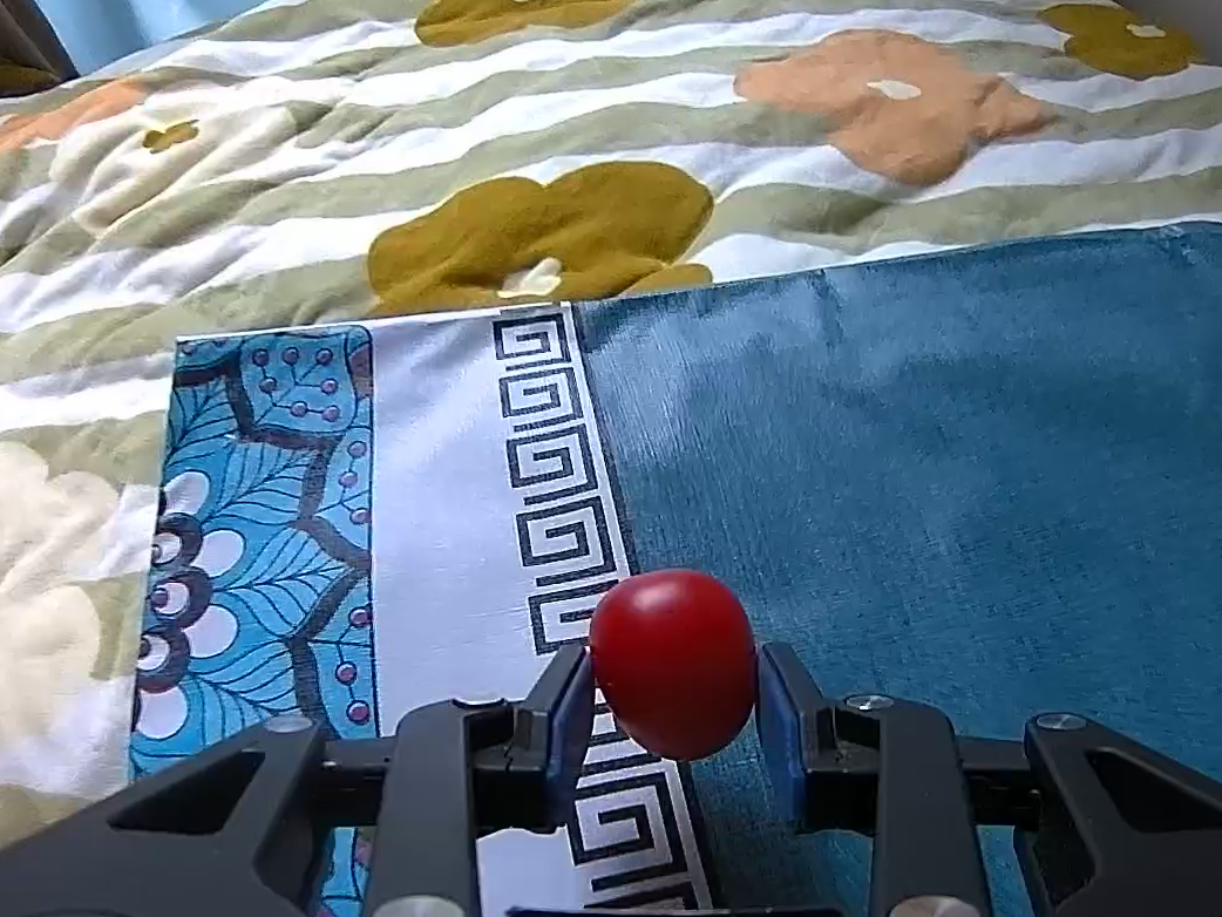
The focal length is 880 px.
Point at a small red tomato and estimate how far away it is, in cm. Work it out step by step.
Pixel: (669, 643)
Edge pixels: (652, 572), (698, 756)
Size in pixels = √((698 − 652)² + (756 − 572)²) = 190 px
True size ≈ 3.2 cm
Distance = focal length × true size ÷ size in pixels = 880 × 3.2 ÷ 190 = 14.8 cm
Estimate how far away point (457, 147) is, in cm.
71.2
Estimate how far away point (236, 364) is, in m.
0.24
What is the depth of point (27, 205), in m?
0.67
